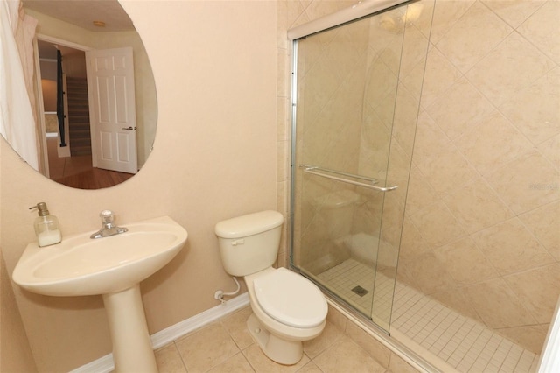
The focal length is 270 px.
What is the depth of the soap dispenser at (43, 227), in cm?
111.6
